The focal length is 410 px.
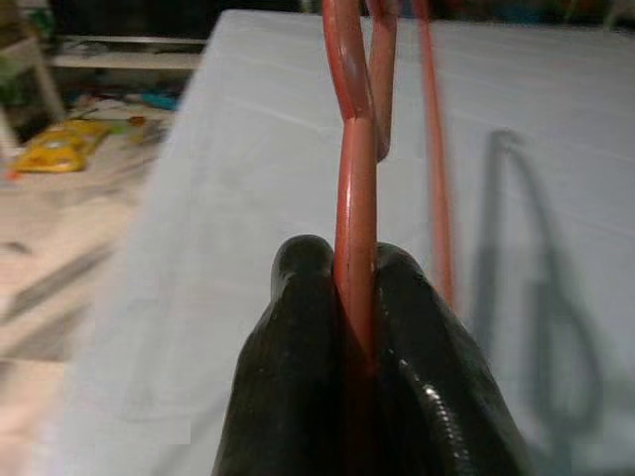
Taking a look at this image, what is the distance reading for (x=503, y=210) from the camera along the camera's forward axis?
258 millimetres

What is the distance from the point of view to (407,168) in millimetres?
296

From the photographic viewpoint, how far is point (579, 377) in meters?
0.163

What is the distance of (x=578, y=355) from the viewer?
0.171m

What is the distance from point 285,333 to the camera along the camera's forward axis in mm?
62

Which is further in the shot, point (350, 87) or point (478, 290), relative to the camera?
point (478, 290)

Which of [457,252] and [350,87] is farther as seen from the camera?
[457,252]

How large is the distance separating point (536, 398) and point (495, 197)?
0.149 m

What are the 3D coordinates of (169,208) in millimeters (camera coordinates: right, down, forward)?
(-89, -18, 240)

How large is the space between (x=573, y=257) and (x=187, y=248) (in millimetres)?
212

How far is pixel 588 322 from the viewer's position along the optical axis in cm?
18.6

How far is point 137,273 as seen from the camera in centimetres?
19.6

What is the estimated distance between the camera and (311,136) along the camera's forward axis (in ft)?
1.086

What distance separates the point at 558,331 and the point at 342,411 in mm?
158

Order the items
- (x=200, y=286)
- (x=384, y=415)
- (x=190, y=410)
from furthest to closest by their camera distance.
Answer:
(x=200, y=286) > (x=190, y=410) > (x=384, y=415)

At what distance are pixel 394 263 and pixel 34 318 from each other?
1.250 m

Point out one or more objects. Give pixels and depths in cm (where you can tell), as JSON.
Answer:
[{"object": "pale table", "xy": [199, 198], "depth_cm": 25.1}, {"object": "red hanger", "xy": [356, 228]}]

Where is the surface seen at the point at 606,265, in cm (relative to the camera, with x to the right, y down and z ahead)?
(15.8, 1.5, 22.0)
